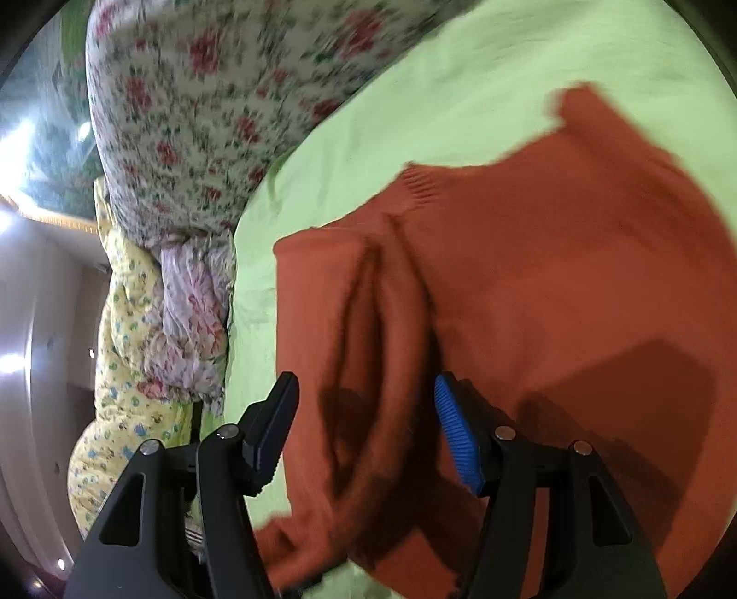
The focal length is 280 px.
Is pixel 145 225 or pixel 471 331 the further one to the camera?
pixel 145 225

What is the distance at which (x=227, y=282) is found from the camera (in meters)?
0.52

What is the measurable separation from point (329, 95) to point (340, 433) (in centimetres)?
28.5

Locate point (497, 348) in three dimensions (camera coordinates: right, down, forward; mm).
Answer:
(63, 22, 124)

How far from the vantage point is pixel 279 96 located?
0.715 ft

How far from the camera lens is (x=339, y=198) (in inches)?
9.42

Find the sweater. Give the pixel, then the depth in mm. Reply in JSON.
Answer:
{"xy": [576, 277], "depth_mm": 93}

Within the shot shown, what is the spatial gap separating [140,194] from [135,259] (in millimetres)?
261

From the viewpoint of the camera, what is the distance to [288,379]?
0.10 m

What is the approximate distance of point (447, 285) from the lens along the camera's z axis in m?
0.15

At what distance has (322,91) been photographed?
0.22 m

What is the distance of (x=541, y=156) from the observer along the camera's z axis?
0.10m

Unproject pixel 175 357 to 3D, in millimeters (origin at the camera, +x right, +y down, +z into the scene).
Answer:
(-437, 127, 532)

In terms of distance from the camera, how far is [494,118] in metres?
0.13

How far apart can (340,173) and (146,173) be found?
12.89 inches

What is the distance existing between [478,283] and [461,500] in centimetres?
11.6

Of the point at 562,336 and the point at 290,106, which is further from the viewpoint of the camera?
the point at 290,106
